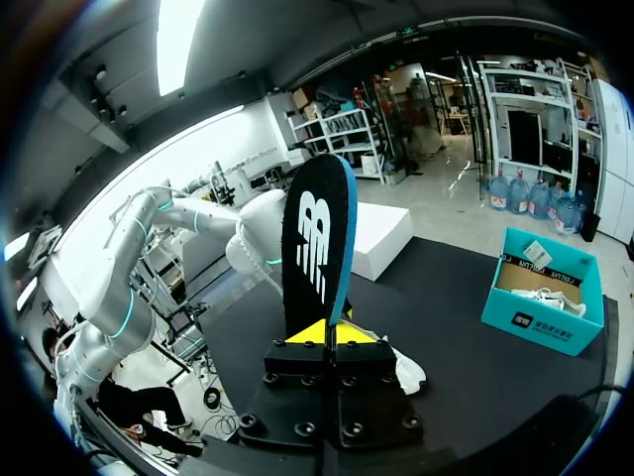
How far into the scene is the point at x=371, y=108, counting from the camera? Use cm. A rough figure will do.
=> 285 cm
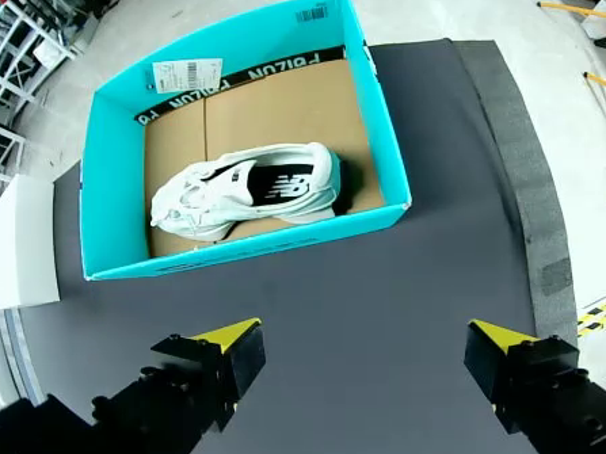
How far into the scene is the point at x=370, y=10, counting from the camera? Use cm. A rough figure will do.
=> 127 cm
